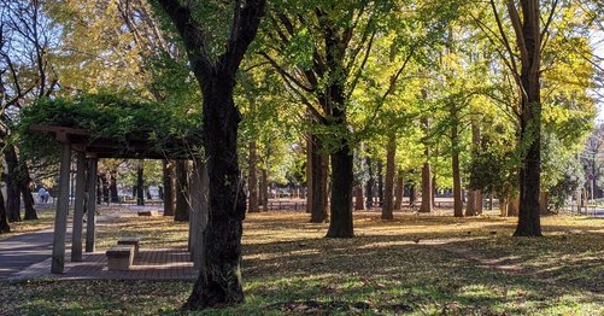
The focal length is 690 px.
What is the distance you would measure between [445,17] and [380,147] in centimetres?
1579

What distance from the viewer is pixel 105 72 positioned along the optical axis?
89.1 feet

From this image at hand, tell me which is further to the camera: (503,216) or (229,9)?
(503,216)

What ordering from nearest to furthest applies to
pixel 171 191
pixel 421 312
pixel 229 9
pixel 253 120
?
1. pixel 421 312
2. pixel 229 9
3. pixel 253 120
4. pixel 171 191

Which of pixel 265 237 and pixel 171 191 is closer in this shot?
pixel 265 237

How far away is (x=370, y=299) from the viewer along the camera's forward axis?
30.7 feet

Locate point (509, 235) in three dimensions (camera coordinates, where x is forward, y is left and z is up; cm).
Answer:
(2044, -621, -234)

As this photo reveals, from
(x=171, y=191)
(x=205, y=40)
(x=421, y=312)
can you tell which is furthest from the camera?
(x=171, y=191)

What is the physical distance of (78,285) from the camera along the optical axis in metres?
12.4

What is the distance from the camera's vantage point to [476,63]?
83.6 ft

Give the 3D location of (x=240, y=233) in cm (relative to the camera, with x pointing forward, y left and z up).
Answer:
(908, 78, -96)

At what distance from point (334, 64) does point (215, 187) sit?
1071cm

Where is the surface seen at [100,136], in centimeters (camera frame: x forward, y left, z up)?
(1334, 372, 40)

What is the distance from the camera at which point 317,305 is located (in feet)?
28.7

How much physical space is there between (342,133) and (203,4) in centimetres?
576

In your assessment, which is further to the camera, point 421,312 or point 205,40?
point 205,40

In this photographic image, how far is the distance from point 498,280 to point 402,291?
236 cm

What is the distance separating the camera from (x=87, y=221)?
18754 mm

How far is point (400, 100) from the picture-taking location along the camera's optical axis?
2289cm

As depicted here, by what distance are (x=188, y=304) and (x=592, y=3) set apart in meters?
15.0

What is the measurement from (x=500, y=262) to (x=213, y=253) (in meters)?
7.65

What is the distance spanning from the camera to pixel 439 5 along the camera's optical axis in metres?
15.4

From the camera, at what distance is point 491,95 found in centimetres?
2054
